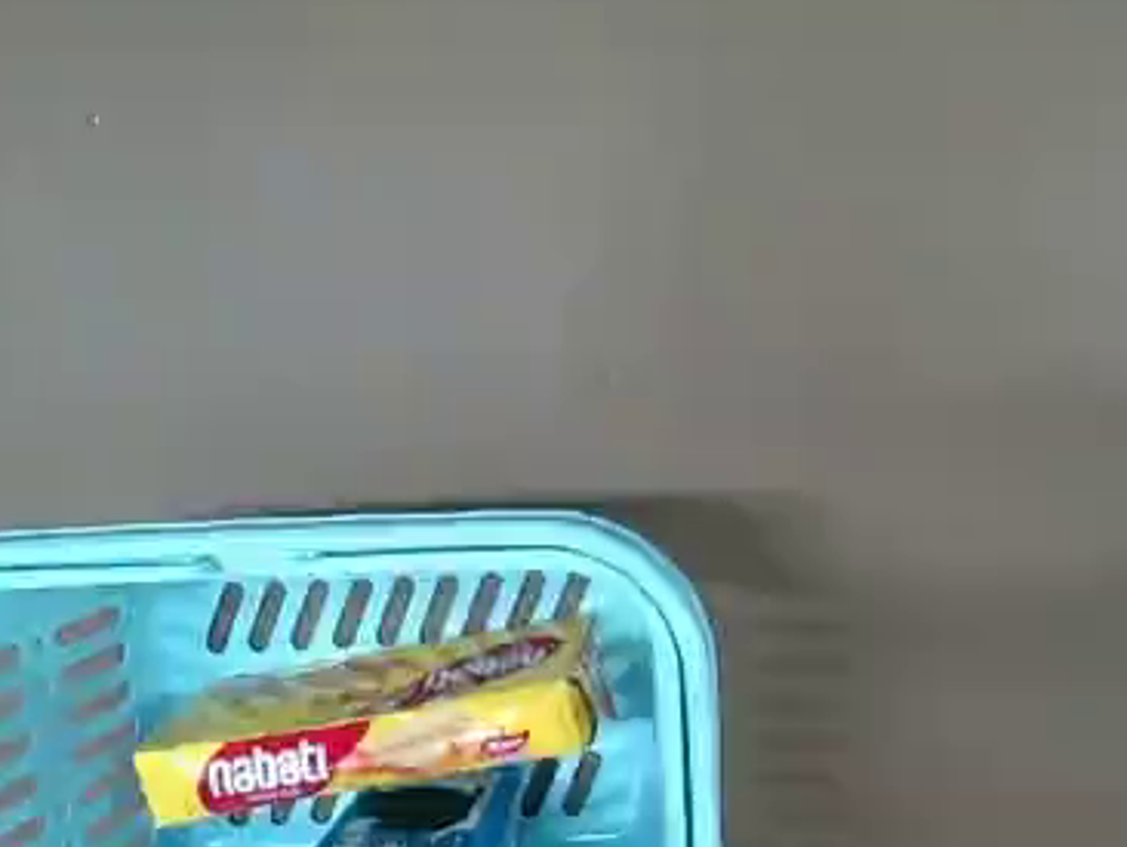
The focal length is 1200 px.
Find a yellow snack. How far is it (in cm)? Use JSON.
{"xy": [398, 716], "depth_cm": 51.3}
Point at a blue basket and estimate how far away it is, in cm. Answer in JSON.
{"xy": [1, 666], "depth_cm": 49.7}
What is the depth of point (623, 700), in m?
0.605
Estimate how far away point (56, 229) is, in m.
0.566
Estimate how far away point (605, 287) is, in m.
0.568
